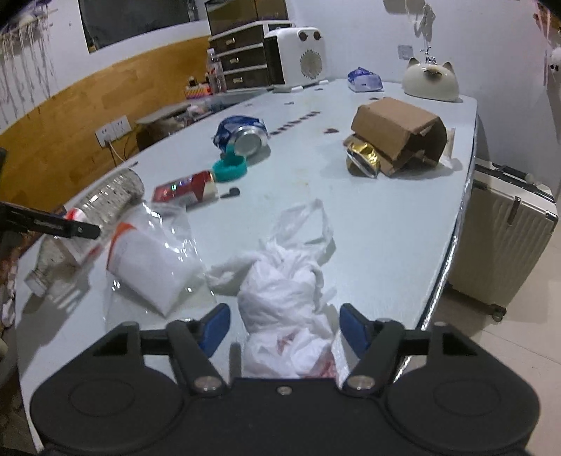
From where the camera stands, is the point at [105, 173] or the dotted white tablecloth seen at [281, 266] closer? No dotted white tablecloth visible.
Is there a crumpled white plastic bag in view? (yes/no) Yes.
How far away from the viewer does the point at [295, 123] sit (centimetres)? About 49.7 centimeters.
